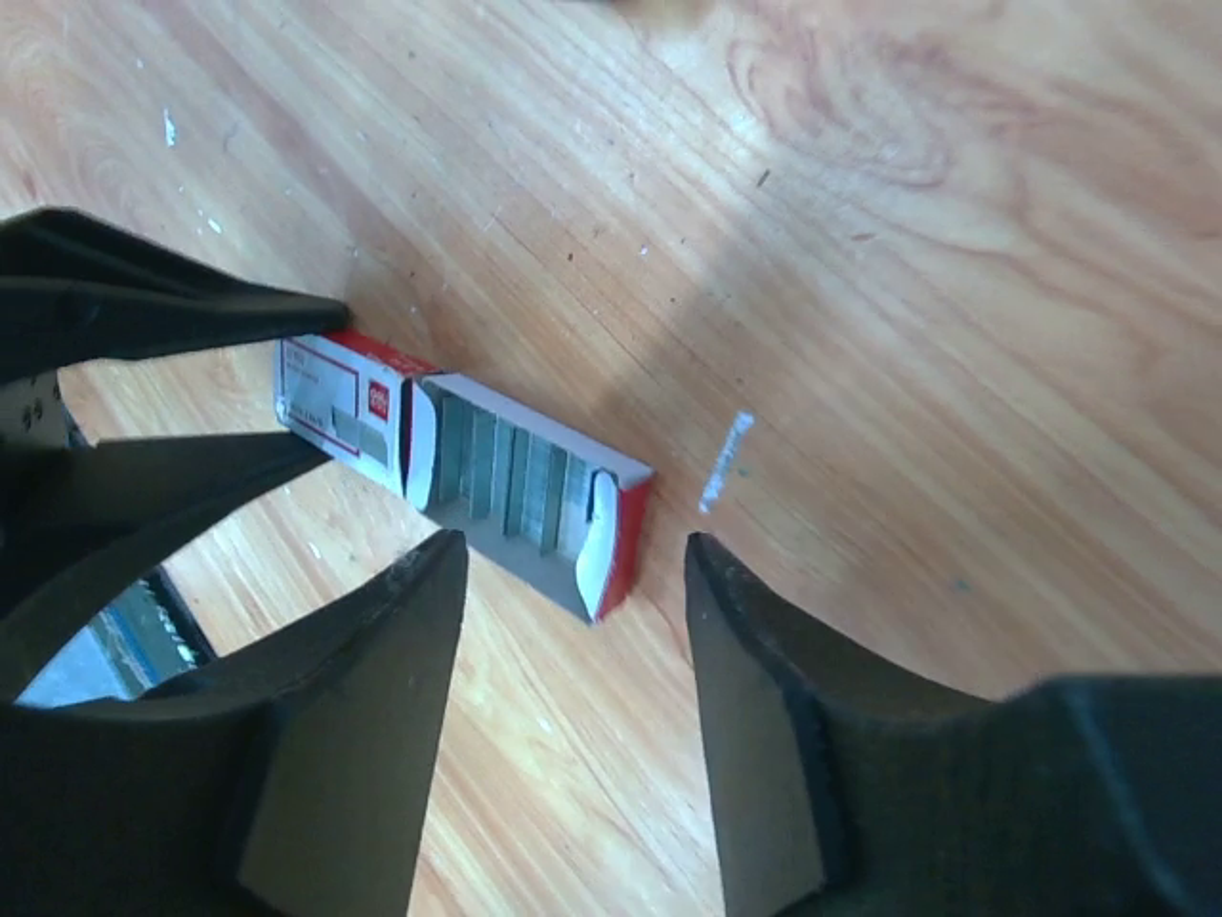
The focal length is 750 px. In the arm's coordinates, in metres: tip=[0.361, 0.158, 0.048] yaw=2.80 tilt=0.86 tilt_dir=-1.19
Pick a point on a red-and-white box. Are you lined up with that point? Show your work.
Red-and-white box: pixel (545, 497)
Spot straight below the gripper: (646, 516)
Gap right in the picture ~ -0.031 m
Gap up in the picture ~ -0.003 m
Picture right, in the arm's axes = (cos(yaw), sin(yaw)) = (cos(2.80), sin(2.80)) = (-0.942, 0.335)
Picture up, in the arm's axes = (-sin(yaw), cos(yaw)) = (-0.335, -0.942)
Move = gap right * picture right + gap up * picture up = -0.031 * (-0.942, 0.335) + (-0.003) * (-0.335, -0.942) = (0.030, -0.008) m
Goal = tip + move = (0.361, 0.158) + (0.030, -0.008) = (0.391, 0.150) m
Distance to move = sqrt(0.030**2 + (-0.008)**2) = 0.031 m
Lined up (within 0.02 m)? 0.031 >= 0.02, so no
